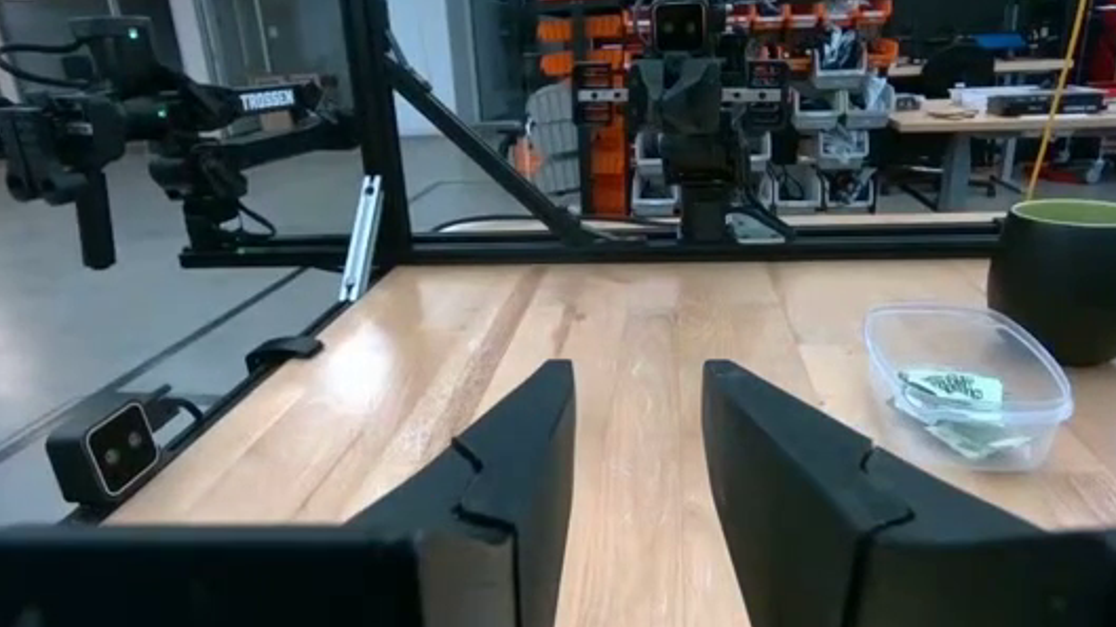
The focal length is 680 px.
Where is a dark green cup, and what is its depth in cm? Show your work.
Pixel: (1079, 262)
Endpoints: (1106, 203), (1106, 362)
Apparent size = 362 - 203 = 159 px
True size: about 11.1 cm
Distance from the camera = focal length * true size / apparent size = 680 * 11.1 / 159 = 47.5 cm
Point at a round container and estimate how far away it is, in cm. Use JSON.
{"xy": [952, 351], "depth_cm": 50.4}
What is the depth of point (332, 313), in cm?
66.4
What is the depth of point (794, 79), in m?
2.020
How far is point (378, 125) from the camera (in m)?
0.730
